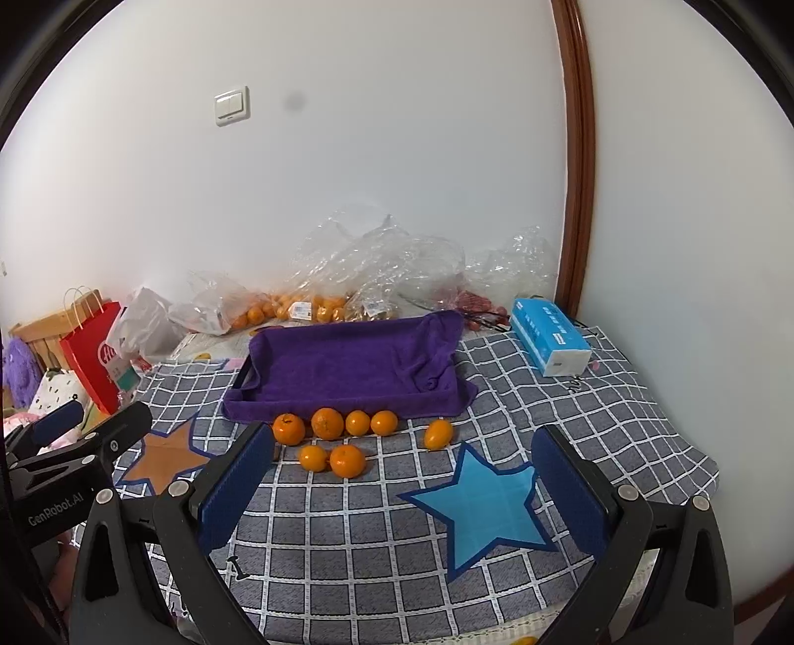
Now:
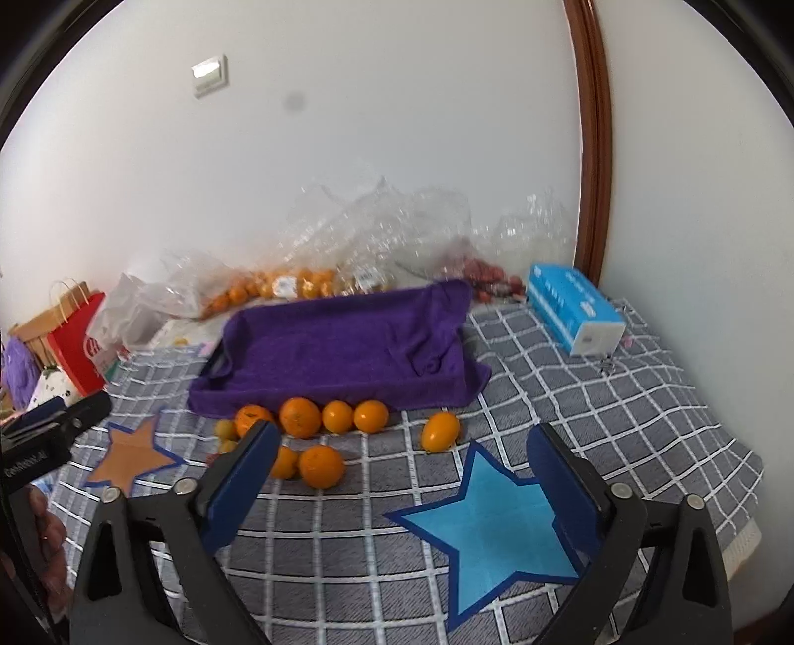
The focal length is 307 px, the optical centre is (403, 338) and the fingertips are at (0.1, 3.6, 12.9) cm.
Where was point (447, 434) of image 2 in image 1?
[443, 436]
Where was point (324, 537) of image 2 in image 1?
[352, 513]
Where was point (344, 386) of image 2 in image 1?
[360, 399]
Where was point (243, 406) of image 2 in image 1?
[279, 414]
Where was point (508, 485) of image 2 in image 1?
[490, 474]
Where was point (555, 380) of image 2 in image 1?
[530, 396]
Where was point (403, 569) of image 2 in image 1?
[413, 535]
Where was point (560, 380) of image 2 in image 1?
[533, 396]
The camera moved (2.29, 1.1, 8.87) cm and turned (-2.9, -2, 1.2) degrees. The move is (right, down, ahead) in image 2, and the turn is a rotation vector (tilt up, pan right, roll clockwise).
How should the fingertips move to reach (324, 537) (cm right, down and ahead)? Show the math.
Same point in image 1: (352, 513)
Lens distortion: too large to triangulate
Depth ≈ 20.2 cm
Right of the camera ≈ -6.3 cm
Down from the camera ≈ 16.0 cm
From the fingertips = (right, down, depth) - fingertips = (-6.3, 16.0, 20.2) - (0.1, 3.6, 12.9) = (-6.4, 12.4, 7.3) cm
Between the fingers? no
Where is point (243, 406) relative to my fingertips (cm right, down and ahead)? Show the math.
Same point in image 1: (279, 414)
Lens distortion: too large to triangulate
Depth ≈ 30.6 cm
Right of the camera ≈ -18.1 cm
Down from the camera ≈ 7.7 cm
From the fingertips = (right, down, depth) - fingertips = (-18.1, 7.7, 30.6) - (0.1, 3.6, 12.9) = (-18.2, 4.1, 17.7) cm
Between the fingers? no
